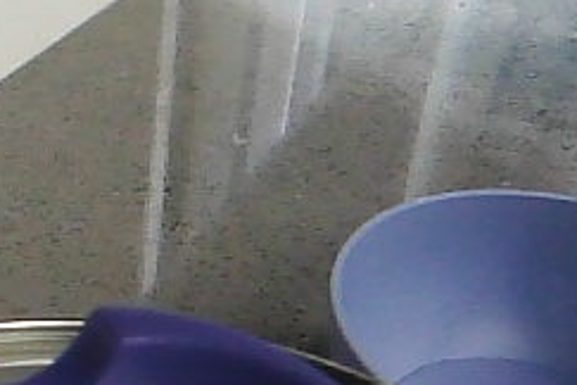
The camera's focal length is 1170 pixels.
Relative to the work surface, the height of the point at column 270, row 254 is 0 mm.
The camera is 275 mm above the work surface.
